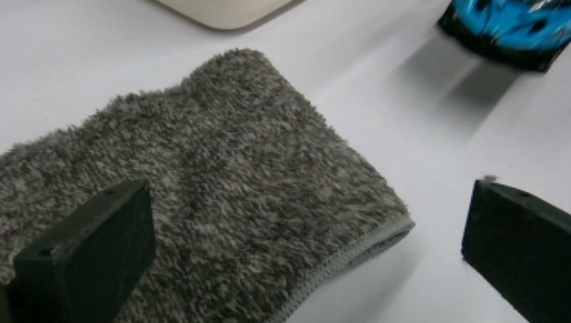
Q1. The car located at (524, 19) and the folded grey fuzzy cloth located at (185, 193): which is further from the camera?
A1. The car lies farther out.

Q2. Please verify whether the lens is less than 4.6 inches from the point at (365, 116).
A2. No

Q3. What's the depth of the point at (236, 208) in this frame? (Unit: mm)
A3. Close to 119 millimetres.

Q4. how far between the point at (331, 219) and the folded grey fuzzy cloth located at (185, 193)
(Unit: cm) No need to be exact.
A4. ~6 centimetres

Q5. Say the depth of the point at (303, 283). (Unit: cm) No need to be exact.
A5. Looks like 10 centimetres.

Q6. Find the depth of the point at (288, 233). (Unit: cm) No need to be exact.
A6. The camera is 11 centimetres from the point at (288, 233).

